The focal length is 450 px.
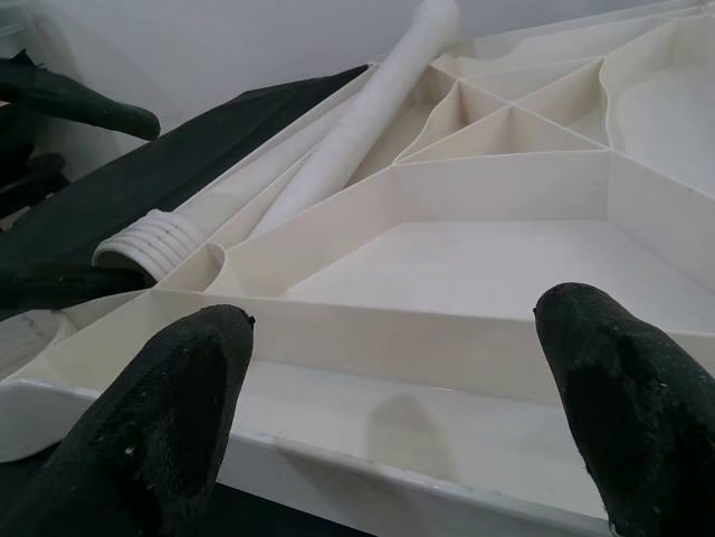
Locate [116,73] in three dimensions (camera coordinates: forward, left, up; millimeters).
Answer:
(876, 470, 371)

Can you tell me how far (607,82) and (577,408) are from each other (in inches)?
10.92

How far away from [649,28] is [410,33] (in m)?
0.185

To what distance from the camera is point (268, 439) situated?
10.3 centimetres

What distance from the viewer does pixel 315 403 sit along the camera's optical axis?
0.550ft

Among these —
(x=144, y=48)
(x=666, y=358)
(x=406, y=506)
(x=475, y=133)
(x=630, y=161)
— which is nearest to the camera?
(x=666, y=358)

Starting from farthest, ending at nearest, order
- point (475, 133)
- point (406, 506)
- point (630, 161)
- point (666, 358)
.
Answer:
point (475, 133)
point (630, 161)
point (406, 506)
point (666, 358)

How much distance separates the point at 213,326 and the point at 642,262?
0.158 metres

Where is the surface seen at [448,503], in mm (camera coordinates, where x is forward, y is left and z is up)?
(82, -16, -43)

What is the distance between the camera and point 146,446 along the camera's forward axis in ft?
0.200

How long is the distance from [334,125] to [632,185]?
178 millimetres

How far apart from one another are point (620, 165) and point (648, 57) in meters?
0.183

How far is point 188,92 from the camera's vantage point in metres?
0.844

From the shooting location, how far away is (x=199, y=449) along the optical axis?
74mm

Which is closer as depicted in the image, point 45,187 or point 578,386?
point 578,386

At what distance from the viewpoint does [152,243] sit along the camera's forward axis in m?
0.202

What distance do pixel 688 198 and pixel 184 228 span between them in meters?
0.205

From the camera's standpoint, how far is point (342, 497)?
4.02 inches

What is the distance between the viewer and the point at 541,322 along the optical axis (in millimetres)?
98

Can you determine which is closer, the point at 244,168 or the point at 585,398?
the point at 585,398

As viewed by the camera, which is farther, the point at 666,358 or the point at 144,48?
the point at 144,48

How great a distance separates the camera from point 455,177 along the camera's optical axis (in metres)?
0.225

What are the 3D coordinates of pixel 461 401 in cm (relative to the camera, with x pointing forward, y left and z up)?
(14.8, -3.4, -4.5)
